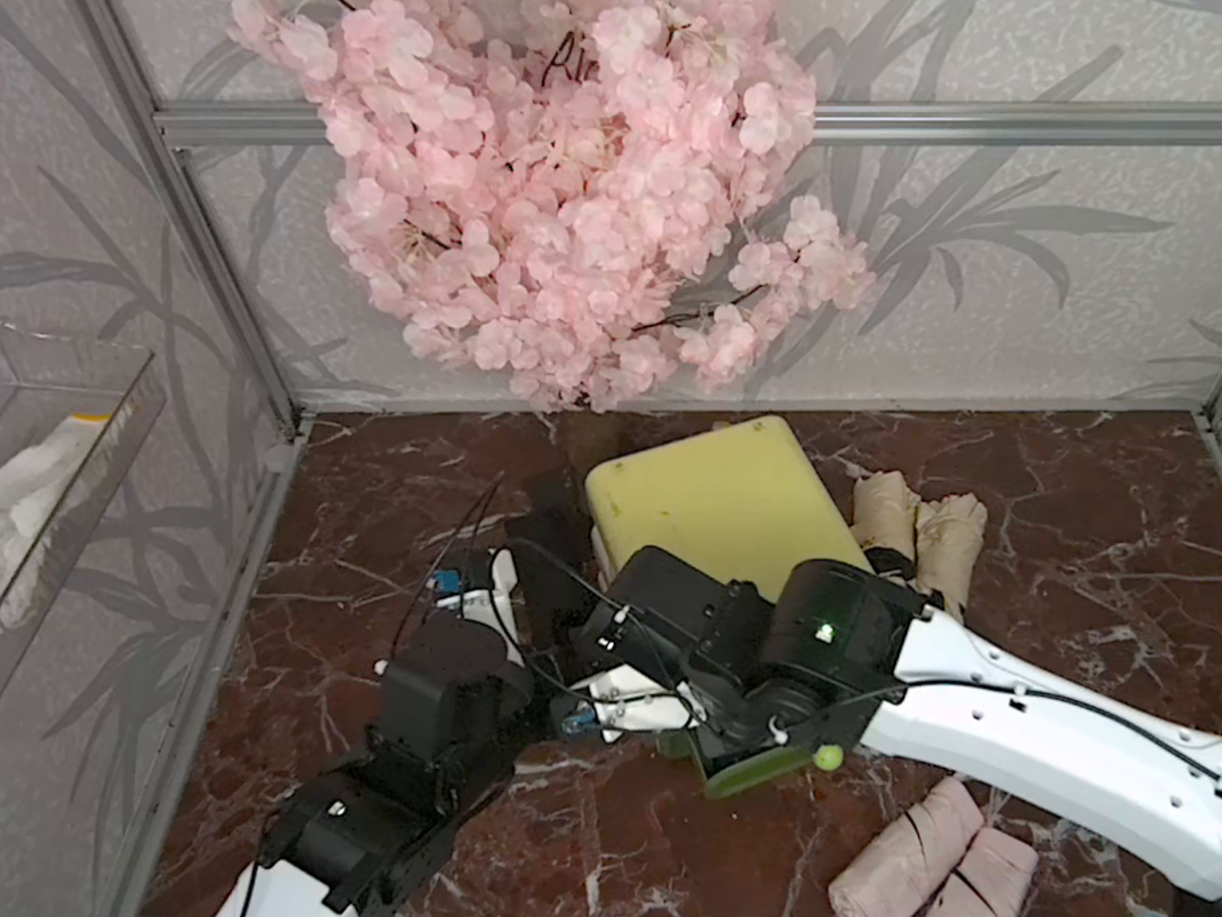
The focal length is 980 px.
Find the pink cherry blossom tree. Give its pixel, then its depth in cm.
(584, 159), 71.5 cm
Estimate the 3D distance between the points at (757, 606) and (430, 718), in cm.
19.3
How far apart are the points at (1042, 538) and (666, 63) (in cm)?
70.1
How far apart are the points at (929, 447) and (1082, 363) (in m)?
0.229
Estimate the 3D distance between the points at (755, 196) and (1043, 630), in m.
0.563
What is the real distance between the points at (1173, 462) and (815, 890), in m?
0.689
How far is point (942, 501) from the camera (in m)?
1.080
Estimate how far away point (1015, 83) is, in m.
0.957
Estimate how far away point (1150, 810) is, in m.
0.436
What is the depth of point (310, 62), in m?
0.603
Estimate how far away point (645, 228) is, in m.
0.690
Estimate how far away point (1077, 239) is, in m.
1.098
